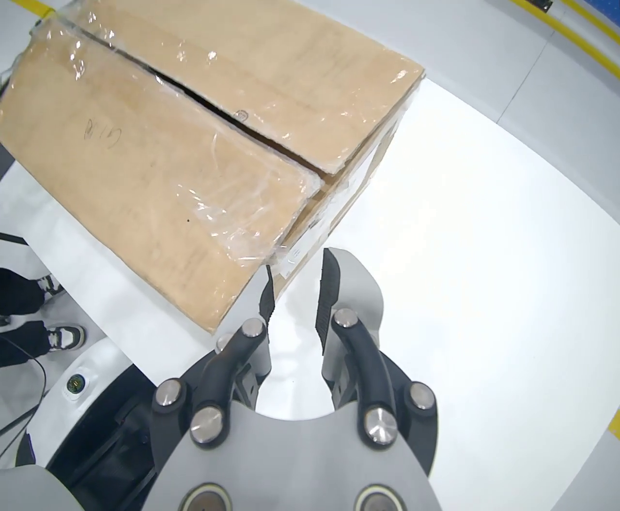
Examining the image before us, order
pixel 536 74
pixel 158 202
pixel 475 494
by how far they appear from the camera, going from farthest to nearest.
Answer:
1. pixel 536 74
2. pixel 475 494
3. pixel 158 202

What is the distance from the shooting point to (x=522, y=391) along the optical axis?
0.28 metres

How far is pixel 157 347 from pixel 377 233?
32.7 centimetres

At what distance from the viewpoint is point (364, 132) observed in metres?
0.16

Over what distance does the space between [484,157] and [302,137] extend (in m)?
0.32

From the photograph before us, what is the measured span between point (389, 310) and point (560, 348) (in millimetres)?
233

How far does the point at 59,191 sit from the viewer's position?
16.1 centimetres

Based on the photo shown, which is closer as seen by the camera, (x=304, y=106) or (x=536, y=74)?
(x=304, y=106)

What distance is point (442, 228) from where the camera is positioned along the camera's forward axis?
31.6cm

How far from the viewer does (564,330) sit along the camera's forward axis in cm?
29.0

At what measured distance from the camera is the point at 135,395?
0.55 meters

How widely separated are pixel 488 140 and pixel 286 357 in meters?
0.42

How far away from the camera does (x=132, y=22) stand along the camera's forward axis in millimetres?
175

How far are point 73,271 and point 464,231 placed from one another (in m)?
0.55

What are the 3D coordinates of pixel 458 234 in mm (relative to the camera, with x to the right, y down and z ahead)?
(204, -21, 314)

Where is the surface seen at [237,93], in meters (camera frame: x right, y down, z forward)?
(-0.049, -0.110, 0.160)

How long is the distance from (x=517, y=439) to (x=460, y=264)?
22.9 cm

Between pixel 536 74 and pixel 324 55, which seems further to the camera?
pixel 536 74

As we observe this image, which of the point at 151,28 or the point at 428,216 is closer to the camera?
the point at 151,28

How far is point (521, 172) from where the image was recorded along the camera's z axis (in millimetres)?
325

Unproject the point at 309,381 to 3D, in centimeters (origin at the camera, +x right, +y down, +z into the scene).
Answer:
(0.2, 16.3, 29.2)

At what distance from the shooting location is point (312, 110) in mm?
159

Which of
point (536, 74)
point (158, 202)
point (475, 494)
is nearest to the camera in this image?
point (158, 202)
